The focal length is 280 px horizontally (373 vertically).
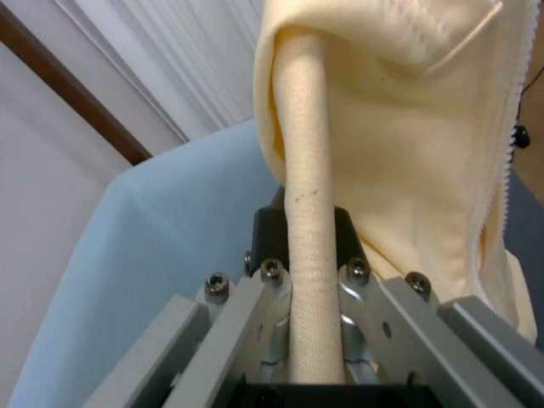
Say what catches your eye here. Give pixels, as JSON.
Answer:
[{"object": "shirt", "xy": [409, 127]}]

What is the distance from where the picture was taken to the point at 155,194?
0.62m

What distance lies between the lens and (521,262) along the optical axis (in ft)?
1.35

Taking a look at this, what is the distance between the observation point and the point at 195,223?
676 mm

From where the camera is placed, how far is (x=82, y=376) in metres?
0.42

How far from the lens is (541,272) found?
1.301 ft

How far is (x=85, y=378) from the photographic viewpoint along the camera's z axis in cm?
41.9

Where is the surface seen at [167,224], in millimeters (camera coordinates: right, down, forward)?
(-235, 34, 641)

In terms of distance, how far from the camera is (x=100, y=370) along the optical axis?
1.438ft

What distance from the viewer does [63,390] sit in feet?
1.30
